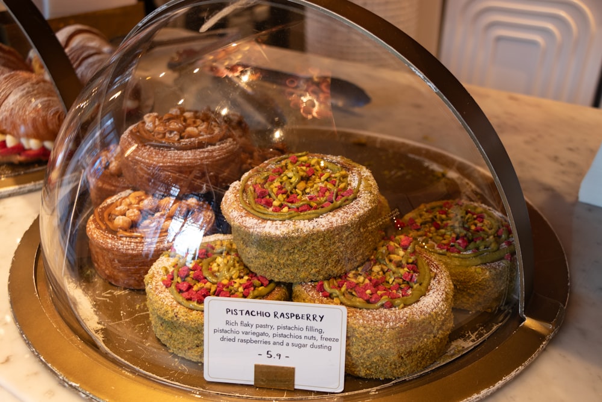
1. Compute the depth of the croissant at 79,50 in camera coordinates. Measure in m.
approx. 0.87 m
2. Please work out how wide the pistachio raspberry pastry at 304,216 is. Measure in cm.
approx. 10 cm
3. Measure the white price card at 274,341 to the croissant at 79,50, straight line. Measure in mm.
approx. 460 mm
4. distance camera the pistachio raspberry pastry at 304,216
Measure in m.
approx. 0.53 m
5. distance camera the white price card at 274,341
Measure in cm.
approx. 52 cm
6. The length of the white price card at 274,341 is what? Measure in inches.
approx. 3 in
